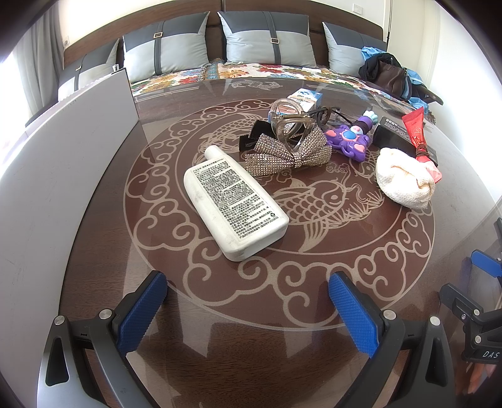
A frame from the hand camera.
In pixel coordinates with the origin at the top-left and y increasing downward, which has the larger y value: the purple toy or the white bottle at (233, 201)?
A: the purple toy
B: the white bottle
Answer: B: the white bottle
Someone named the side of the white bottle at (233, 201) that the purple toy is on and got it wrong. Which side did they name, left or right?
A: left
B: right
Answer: A: left
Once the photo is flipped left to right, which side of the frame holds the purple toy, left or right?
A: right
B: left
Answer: B: left
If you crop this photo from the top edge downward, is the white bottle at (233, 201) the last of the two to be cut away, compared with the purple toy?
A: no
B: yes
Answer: B: yes
